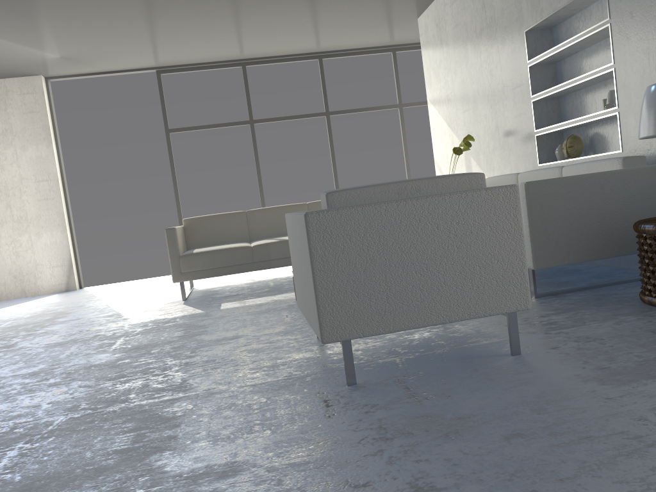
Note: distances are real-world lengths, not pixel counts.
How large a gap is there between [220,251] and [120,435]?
2.89 metres

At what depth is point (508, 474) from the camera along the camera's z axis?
119 cm

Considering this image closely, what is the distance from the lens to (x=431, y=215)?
1.90 metres

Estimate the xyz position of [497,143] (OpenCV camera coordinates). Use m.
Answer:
(1.43, -0.87, 4.81)

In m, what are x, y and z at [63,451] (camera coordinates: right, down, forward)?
(-0.77, 0.60, 1.65)

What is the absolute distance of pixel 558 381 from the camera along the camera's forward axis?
169 cm

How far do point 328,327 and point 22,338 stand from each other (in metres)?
2.78

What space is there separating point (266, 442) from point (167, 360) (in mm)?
1220

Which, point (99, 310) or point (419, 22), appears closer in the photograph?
point (99, 310)

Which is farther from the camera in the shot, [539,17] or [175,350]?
[539,17]

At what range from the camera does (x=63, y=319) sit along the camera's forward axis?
435cm

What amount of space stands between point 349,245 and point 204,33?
4.69 meters

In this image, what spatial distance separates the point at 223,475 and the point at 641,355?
53.1 inches

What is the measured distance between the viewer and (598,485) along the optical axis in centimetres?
110

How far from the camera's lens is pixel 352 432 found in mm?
1512

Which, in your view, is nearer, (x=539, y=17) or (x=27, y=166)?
(x=539, y=17)

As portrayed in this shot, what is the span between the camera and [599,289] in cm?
288

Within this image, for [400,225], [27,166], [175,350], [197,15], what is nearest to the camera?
[400,225]

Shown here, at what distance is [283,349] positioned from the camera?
2.52 metres

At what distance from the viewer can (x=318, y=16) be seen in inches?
226

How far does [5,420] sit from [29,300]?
4.65m

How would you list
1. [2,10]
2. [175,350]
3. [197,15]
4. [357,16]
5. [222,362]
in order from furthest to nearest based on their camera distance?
[357,16] > [197,15] > [2,10] > [175,350] > [222,362]

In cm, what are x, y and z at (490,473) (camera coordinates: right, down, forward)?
(34, 48, 121)
